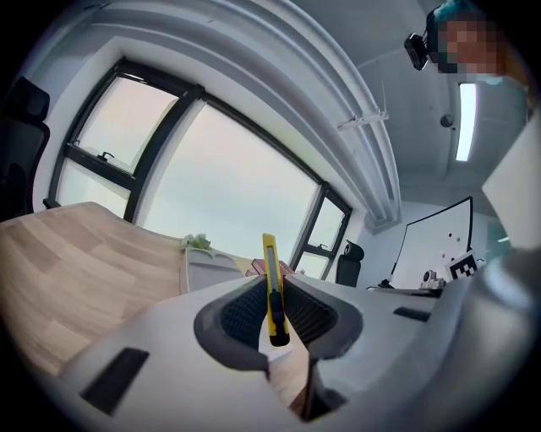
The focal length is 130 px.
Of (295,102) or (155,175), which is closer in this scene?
(155,175)

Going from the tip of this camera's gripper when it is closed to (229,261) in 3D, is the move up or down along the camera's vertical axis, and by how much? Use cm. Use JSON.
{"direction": "down", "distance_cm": 13.1}

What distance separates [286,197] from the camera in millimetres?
1354

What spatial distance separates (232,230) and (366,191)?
1937mm

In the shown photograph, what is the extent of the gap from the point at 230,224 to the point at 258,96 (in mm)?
1011

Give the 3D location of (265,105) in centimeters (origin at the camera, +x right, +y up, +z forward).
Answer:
(-5.0, 77.4, 73.1)

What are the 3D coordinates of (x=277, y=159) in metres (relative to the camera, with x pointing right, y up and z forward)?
(0.056, 0.553, 1.218)

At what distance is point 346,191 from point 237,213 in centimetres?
139.3

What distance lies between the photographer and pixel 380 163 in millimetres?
1162

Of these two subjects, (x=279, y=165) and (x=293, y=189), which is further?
(x=293, y=189)

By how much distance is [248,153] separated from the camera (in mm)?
1052

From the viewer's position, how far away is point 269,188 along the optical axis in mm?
1226

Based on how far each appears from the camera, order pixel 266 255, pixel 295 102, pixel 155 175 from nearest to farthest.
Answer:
pixel 266 255, pixel 155 175, pixel 295 102

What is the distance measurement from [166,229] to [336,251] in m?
2.299

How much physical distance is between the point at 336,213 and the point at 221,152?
1779 millimetres

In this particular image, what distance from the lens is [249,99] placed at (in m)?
0.718

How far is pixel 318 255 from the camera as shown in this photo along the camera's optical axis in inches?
71.02

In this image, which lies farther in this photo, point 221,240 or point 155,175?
point 221,240

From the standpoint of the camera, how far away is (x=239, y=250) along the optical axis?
1170 millimetres

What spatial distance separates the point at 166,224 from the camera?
0.814m

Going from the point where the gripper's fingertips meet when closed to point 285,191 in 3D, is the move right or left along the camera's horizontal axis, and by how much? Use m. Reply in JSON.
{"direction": "right", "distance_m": 0.132}

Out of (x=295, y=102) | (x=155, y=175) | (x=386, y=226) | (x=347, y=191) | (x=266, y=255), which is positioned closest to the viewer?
(x=266, y=255)

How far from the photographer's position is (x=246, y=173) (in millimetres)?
1080

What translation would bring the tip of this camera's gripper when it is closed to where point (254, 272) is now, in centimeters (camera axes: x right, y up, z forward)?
(-9.3, -22.2, 45.7)

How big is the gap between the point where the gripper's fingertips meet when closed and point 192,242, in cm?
57.6

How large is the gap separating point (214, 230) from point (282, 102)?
1.166m

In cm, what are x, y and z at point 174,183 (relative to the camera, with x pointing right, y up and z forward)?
(-72.6, 23.4, 80.1)
